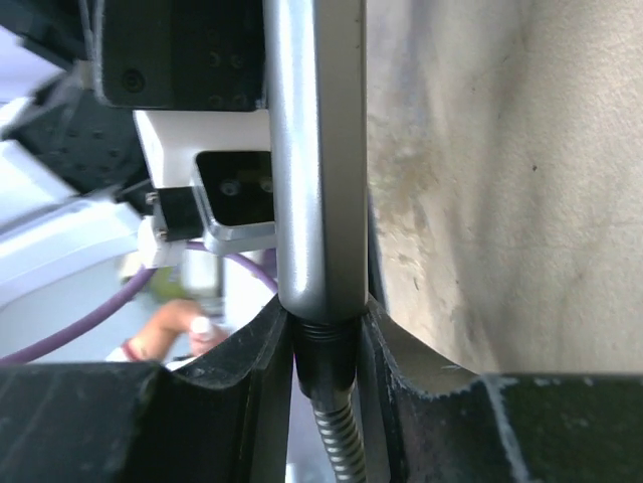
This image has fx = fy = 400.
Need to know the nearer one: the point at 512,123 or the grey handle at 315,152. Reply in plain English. The grey handle at 315,152 is in front.
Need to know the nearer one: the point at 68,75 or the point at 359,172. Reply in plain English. The point at 359,172 is in front.
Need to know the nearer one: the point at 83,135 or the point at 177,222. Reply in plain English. The point at 177,222 is in front.
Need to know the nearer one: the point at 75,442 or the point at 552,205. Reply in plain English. The point at 75,442 is in front.
